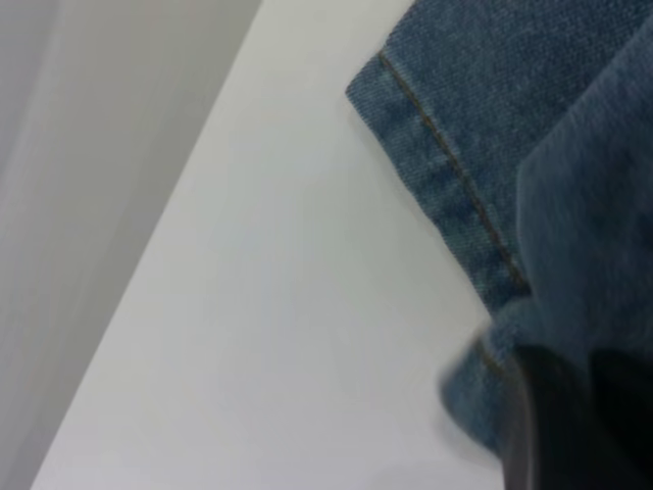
<question>What is the distance between the camera and the surface at (184, 290)?
1) 37 centimeters
2) 17 centimeters
3) 25 centimeters</question>
<answer>3</answer>
<question>For this image, determine the depth of the surface at (42, 185).
1) 30 centimeters
2) 7 centimeters
3) 18 centimeters
4) 11 centimeters</question>
<answer>1</answer>
<question>what depth is the surface at (170, 396) at
1) 26 centimeters
2) 13 centimeters</question>
<answer>1</answer>
<question>Depth to the surface at (26, 187), please.
1) 45 centimeters
2) 30 centimeters</question>
<answer>2</answer>
<question>Is the surface at (171, 109) nearer the camera than the surface at (435, 423) is?
1) Yes
2) No</question>
<answer>2</answer>
